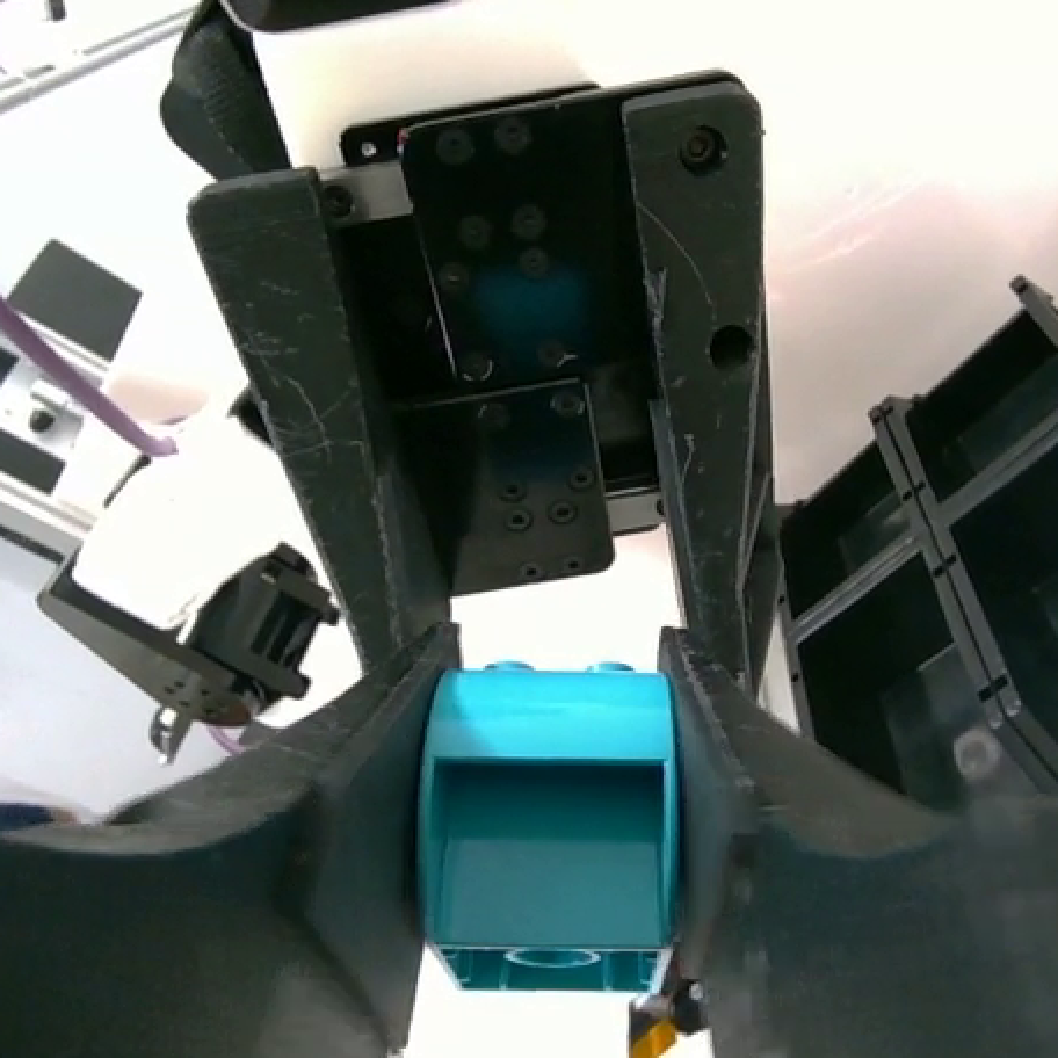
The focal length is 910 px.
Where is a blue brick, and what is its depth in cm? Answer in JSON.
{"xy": [539, 850], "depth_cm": 11.1}
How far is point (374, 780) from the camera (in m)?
0.095
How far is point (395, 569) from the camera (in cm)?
15.6
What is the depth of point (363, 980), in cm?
9.1
